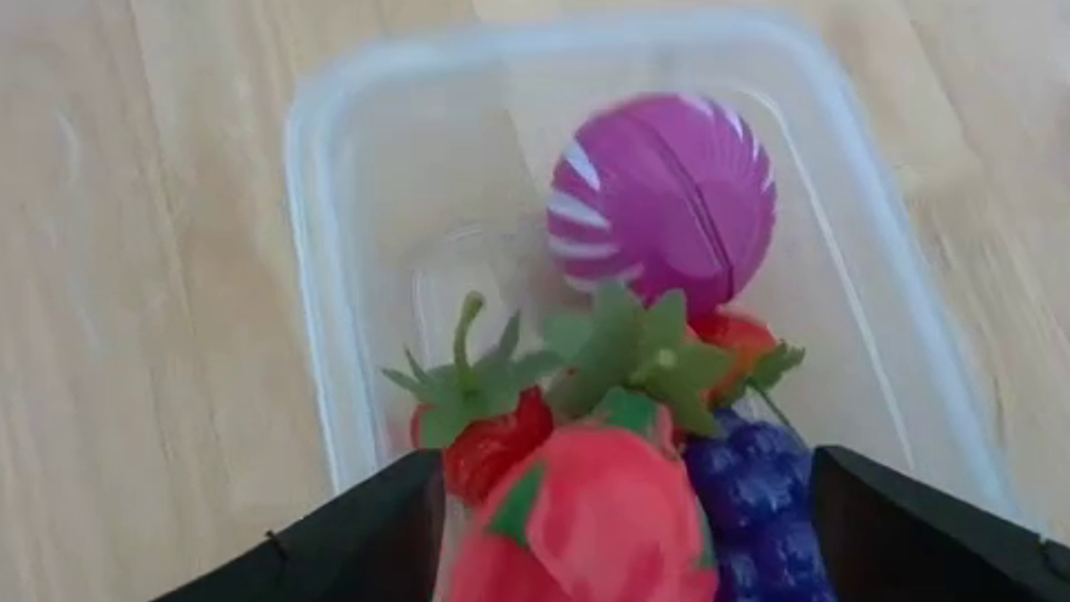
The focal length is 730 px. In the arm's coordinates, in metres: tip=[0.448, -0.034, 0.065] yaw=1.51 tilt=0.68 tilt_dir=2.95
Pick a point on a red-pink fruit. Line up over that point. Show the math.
Red-pink fruit: at (576, 585)
Going straight down, the gripper lands at: (610, 487)
Offset right in the image ≈ -0.006 m
Offset up in the image ≈ -0.015 m
Image right, in the arm's axes = (cos(yaw), sin(yaw)) = (cos(1.51), sin(1.51)) = (0.061, 0.998)
Image up, in the arm's axes = (-sin(yaw), cos(yaw)) = (-0.998, 0.061)
Move = offset right × image right + offset up × image up = -0.006 × (0.061, 0.998) + (-0.015) × (-0.998, 0.061) = (0.015, -0.007) m
New position = tip + move = (0.448, -0.034) + (0.015, -0.007) = (0.463, -0.041) m
Distance to move = √(0.015² + (-0.007)²) = 0.017 m
Lined up to begin with (within 0.02 m)? 0.017 < 0.02, so yes
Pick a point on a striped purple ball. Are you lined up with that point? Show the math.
Striped purple ball: at (663, 195)
Going straight down, the gripper lands at: (610, 487)
Offset right in the image ≈ 0.014 m
Offset up in the image ≈ 0.063 m
Image right, in the arm's axes = (cos(yaw), sin(yaw)) = (cos(1.51), sin(1.51)) = (0.061, 0.998)
Image up, in the arm's axes = (-sin(yaw), cos(yaw)) = (-0.998, 0.061)
Move = offset right × image right + offset up × image up = 0.014 × (0.061, 0.998) + 0.063 × (-0.998, 0.061) = (-0.062, 0.018) m
New position = tip + move = (0.448, -0.034) + (-0.062, 0.018) = (0.386, -0.016) m
Distance to move = √((-0.062)² + 0.018²) = 0.065 m
Lined up (within 0.02 m)? 0.065 ≥ 0.02, so no
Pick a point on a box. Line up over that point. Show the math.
Box: at (335, 161)
Going straight down, the gripper lands at: (610, 487)
Offset right in the image ≈ -0.064 m
Offset up in the image ≈ 0.093 m
Image right, in the arm's axes = (cos(yaw), sin(yaw)) = (cos(1.51), sin(1.51)) = (0.061, 0.998)
Image up, in the arm's axes = (-sin(yaw), cos(yaw)) = (-0.998, 0.061)
Move = offset right × image right + offset up × image up = -0.064 × (0.061, 0.998) + 0.093 × (-0.998, 0.061) = (-0.097, -0.058) m
New position = tip + move = (0.448, -0.034) + (-0.097, -0.058) = (0.351, -0.092) m
Distance to move = √((-0.097)² + (-0.058)²) = 0.113 m
Lined up to begin with (within 0.02 m)? 0.113 ≥ 0.02, so no
